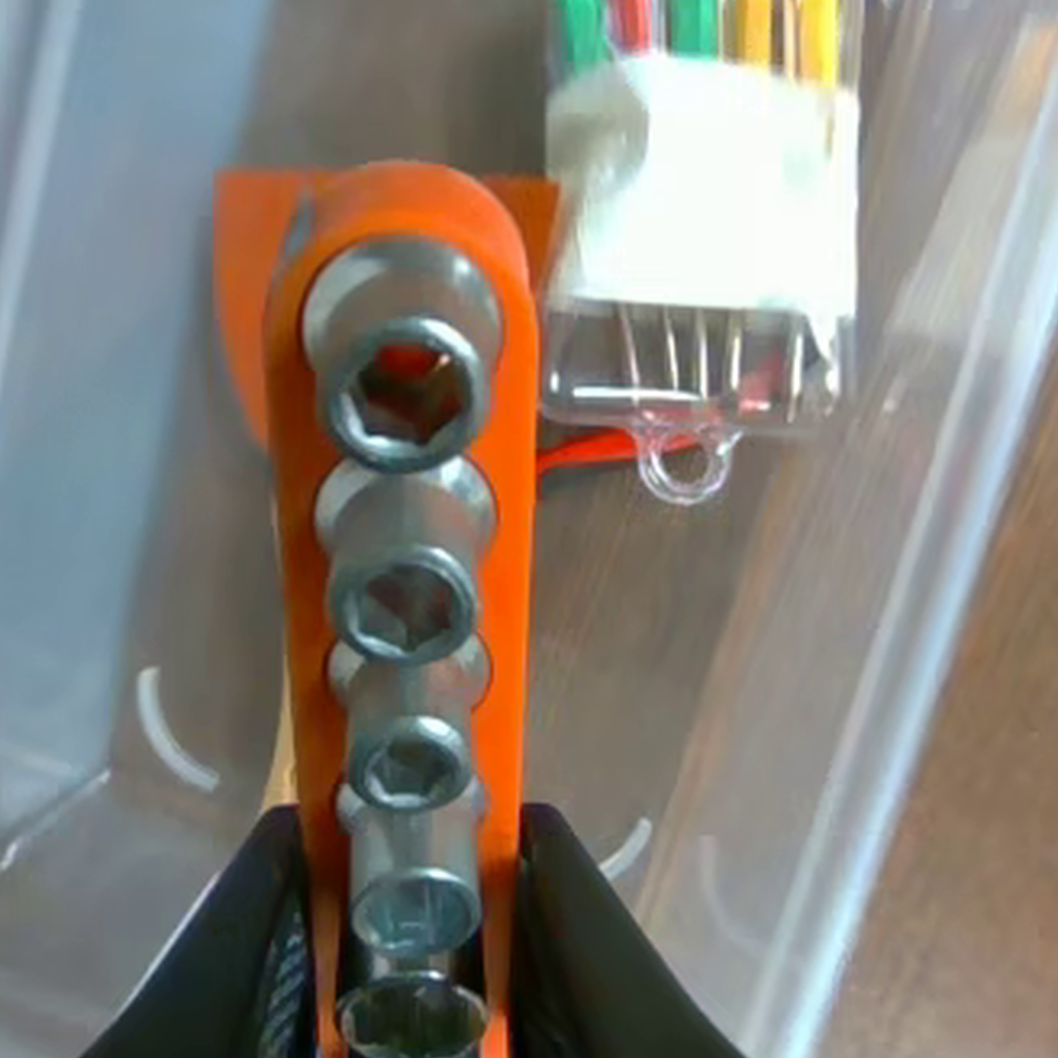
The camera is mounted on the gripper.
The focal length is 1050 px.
- How broad is the white label at (701, 149) (centimeters)? Reply in plain English.
- 6.7cm, roughly.
